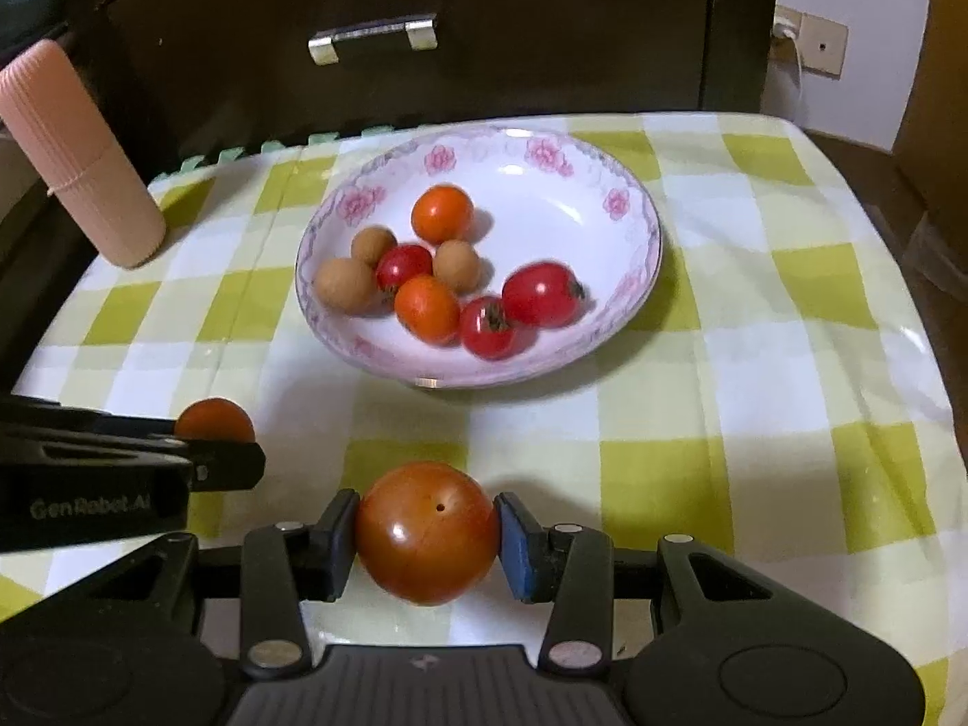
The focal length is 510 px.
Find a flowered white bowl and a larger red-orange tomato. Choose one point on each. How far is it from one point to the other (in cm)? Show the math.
Flowered white bowl: at (625, 182), depth ~ 23.8 cm
Larger red-orange tomato: at (428, 533), depth ~ 11.8 cm
Gap in the image plane ~ 17.5 cm
Depth gap = 23.8 - 11.8 = 12.0 cm
Distance = sqrt(gap in the image plane**2 + depth gap**2) = sqrt(17.5**2 + 12.0**2) = 21.2 cm
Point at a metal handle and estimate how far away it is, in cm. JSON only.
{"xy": [375, 35], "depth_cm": 28.2}
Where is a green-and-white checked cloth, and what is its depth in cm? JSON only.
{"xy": [762, 319], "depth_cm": 21.1}
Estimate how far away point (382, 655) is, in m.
0.06
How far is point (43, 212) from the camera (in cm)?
33.7
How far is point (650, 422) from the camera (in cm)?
20.5
